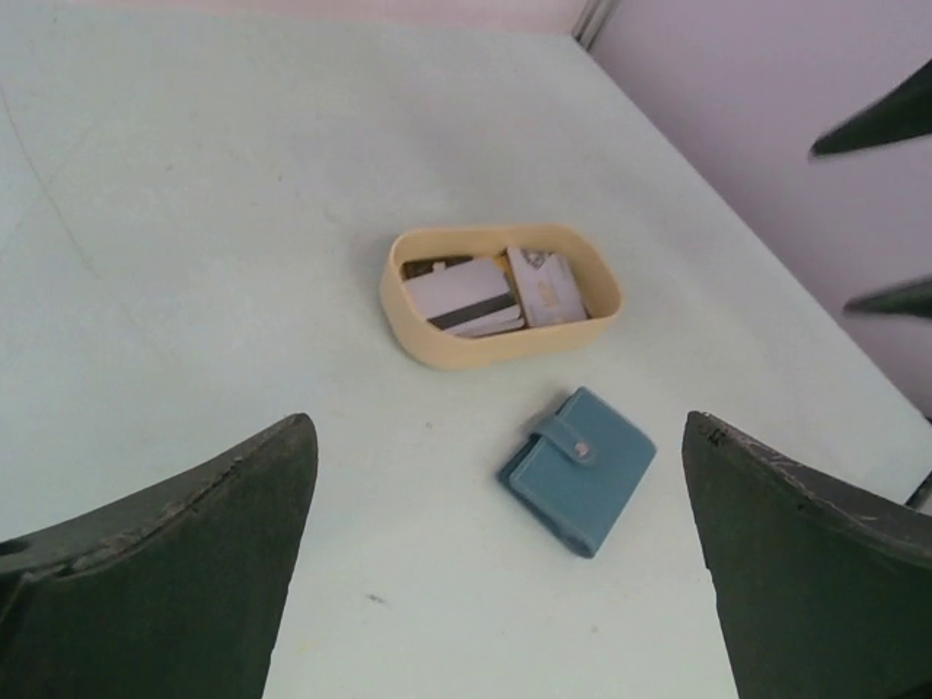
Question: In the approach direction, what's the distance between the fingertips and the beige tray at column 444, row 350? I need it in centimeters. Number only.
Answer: 18.3

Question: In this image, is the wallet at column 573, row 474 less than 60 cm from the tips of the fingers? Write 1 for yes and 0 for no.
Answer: 1

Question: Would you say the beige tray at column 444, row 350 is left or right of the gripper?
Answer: left

